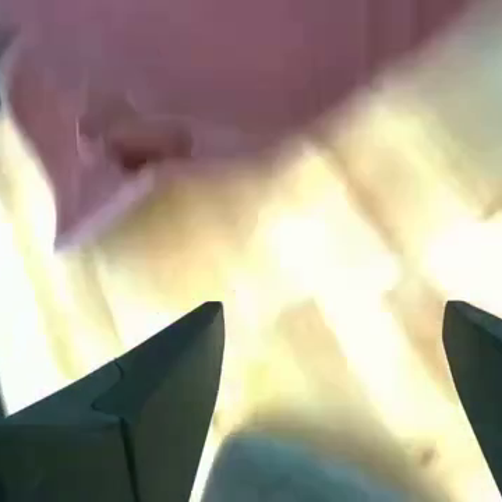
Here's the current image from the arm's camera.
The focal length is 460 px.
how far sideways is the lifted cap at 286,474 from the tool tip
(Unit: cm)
The lateral shift required before the jaws line up with the lifted cap at 286,474 is 1.8 cm left.
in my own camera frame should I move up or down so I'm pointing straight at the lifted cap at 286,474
In the wrist camera frame, the gripper points at the lifted cap at 286,474 by going down.
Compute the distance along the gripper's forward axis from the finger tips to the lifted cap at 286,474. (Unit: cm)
The forward distance from the fingertips along the gripper's pointing direction to the lifted cap at 286,474 is 8.4 cm.
